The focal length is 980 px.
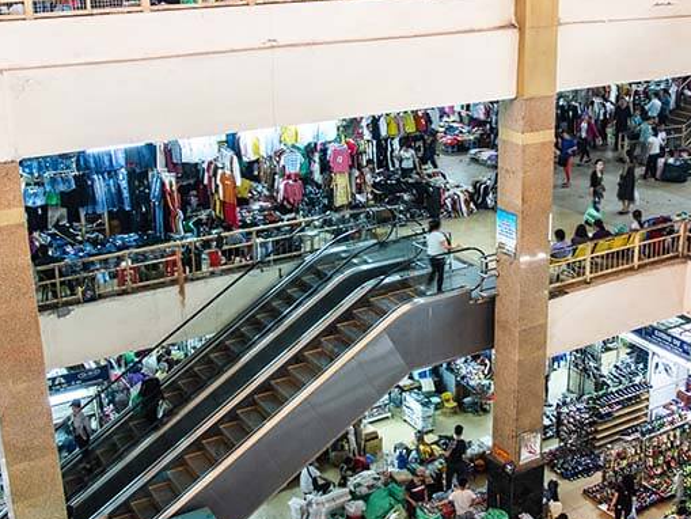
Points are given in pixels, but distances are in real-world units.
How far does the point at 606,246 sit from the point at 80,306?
7.66 meters

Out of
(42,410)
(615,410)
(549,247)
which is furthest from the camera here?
(615,410)

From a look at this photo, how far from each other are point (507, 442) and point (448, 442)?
1.69 meters

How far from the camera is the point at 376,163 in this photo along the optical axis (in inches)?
693

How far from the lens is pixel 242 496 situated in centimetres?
1322

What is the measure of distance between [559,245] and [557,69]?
2.78 meters

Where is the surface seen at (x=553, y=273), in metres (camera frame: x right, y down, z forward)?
(3.11, 0.21, 14.49)

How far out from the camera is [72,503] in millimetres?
13683

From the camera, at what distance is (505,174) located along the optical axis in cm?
1382

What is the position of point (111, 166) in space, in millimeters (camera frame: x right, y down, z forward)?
(-3583, -1453, 15636)

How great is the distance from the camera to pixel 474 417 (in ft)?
58.8

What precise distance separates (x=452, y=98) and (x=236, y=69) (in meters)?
2.98

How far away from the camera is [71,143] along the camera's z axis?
10816 millimetres

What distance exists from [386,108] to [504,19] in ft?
6.81

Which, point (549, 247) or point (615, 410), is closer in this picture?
point (549, 247)

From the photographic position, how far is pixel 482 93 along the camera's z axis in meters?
12.9

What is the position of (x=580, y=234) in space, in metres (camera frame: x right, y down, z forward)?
(3.80, -0.41, 15.60)

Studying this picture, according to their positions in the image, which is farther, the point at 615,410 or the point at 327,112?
the point at 615,410

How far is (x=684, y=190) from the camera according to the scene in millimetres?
19117

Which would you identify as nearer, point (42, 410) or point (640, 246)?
point (42, 410)

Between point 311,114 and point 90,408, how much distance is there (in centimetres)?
701

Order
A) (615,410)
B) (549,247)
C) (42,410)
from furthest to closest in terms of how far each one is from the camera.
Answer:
1. (615,410)
2. (549,247)
3. (42,410)

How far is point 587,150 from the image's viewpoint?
21.2m
